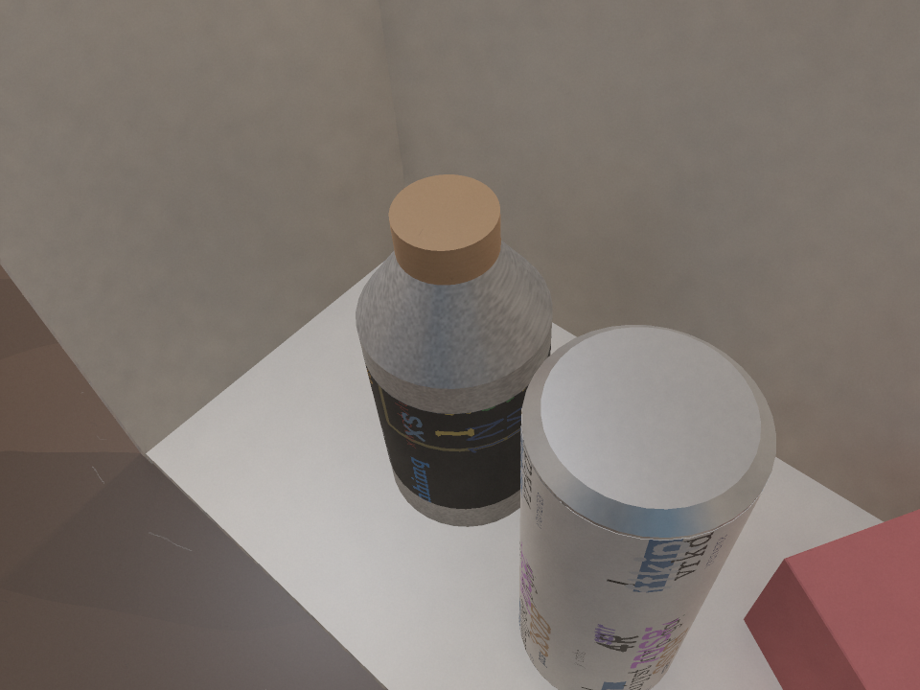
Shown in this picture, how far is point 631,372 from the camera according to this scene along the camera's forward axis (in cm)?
17.0

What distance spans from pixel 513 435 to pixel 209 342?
13.9 centimetres

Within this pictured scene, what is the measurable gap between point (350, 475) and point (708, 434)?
0.593ft

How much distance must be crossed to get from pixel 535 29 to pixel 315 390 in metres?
0.17

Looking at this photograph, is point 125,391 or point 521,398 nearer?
point 521,398

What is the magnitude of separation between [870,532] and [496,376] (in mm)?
119

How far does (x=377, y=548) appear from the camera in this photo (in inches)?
11.43

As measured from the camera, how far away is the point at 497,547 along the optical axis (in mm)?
288

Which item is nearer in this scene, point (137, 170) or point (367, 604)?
point (137, 170)

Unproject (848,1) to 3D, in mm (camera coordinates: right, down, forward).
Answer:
(90, -79, 181)

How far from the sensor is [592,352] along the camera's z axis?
0.569 ft

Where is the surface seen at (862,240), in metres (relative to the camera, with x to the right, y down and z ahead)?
(0.112, -0.029, 0.218)

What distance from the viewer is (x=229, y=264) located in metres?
0.30

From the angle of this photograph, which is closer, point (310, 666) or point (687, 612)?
point (687, 612)

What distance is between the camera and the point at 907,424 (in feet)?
0.82

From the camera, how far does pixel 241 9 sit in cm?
25.1

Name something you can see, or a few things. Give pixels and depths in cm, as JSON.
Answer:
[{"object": "bottle", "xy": [453, 350], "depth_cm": 21.9}]

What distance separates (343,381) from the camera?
0.34 meters
